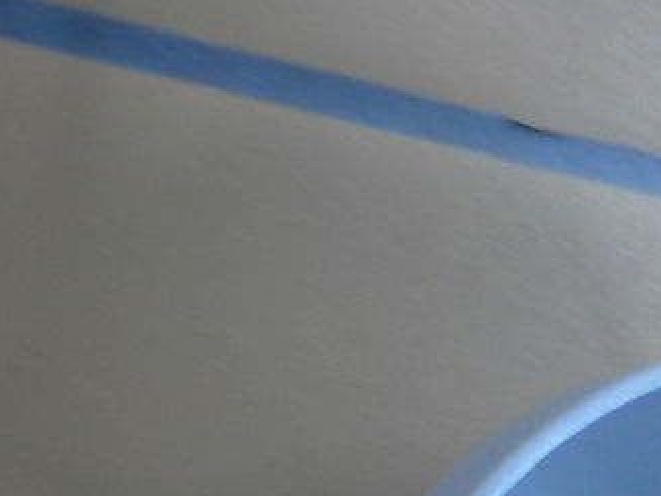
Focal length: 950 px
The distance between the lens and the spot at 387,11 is 22 cm.
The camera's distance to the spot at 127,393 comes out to 20 cm.
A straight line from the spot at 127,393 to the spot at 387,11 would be 10 cm long.
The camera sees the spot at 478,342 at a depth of 22 cm.
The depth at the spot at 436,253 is 22 cm.
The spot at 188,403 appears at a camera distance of 20 cm.
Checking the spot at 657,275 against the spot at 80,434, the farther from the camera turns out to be the spot at 657,275.
